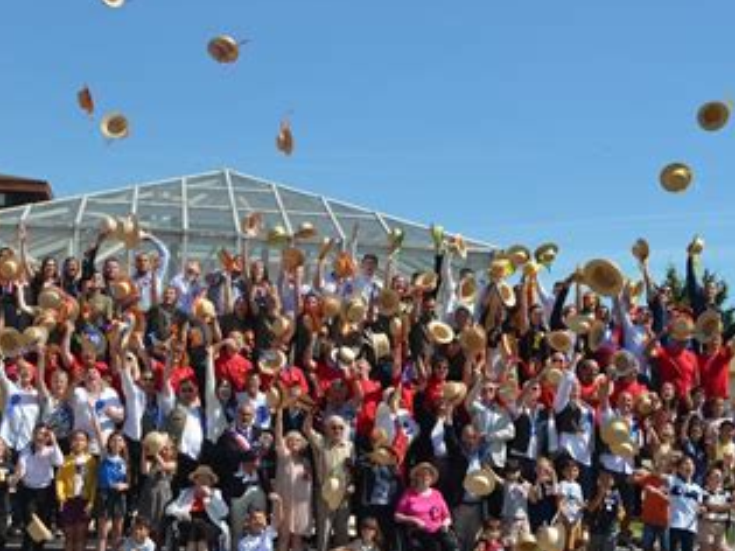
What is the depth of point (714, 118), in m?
10.188
